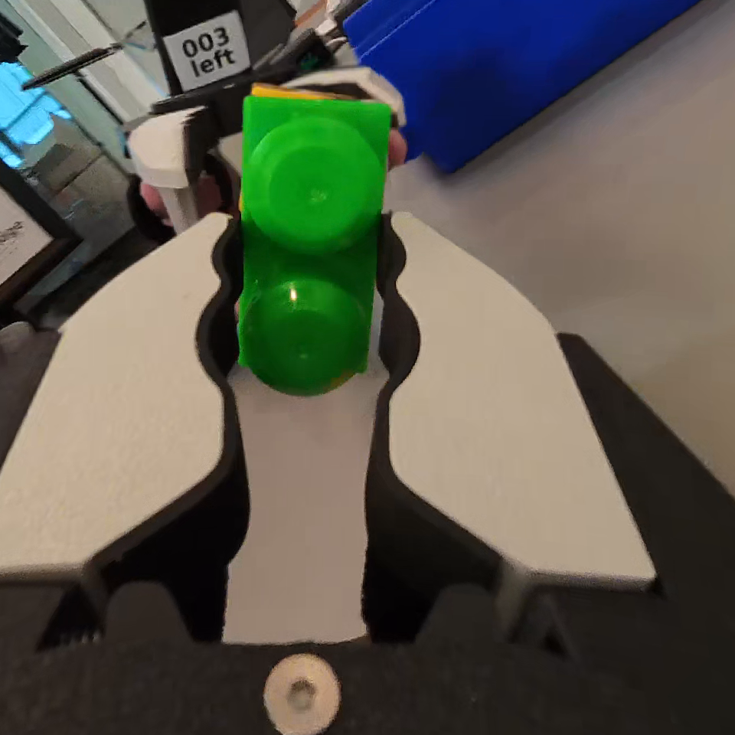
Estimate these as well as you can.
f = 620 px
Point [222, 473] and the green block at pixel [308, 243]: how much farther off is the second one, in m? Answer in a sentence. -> It's 0.043m farther away.
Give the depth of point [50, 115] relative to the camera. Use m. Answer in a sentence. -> The camera is 4.177m from point [50, 115].
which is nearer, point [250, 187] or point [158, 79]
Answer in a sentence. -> Pretty sure it's point [250, 187].
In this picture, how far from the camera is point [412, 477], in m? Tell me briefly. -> Estimated at 0.076m.
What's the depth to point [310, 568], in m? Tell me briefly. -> Around 0.252m.
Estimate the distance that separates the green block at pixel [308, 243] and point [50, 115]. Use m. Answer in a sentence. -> The distance is about 5.080m.
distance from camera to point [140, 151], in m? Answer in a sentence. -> It's 0.194m away.
